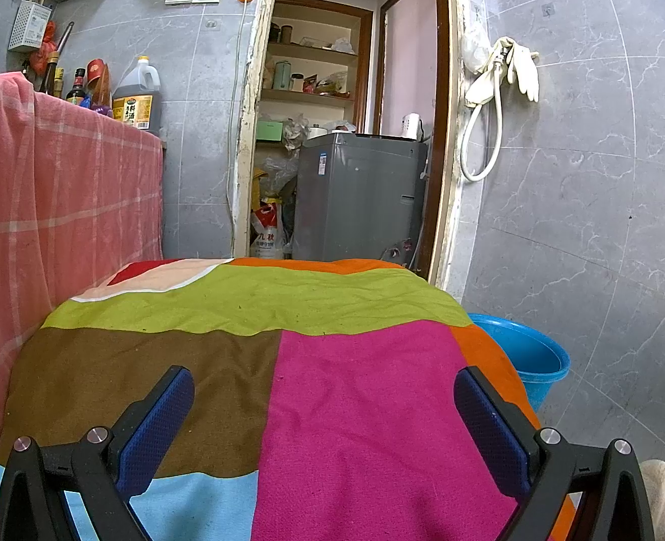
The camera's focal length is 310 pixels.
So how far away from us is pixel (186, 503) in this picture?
roughly 10.8 cm
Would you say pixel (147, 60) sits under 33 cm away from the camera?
nope
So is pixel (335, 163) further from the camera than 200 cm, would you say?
nope
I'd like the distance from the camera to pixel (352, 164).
roughly 126.1 cm
